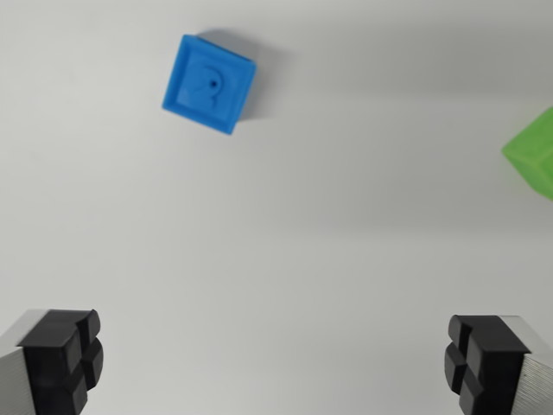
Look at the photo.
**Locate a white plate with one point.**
not in this picture

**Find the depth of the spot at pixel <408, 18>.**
around 34.9 centimetres

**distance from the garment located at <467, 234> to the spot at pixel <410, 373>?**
not in frame

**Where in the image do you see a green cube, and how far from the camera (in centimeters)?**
<535, 152>, 34.8 centimetres

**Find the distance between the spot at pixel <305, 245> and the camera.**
around 41.3 centimetres

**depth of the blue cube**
around 31.5 centimetres

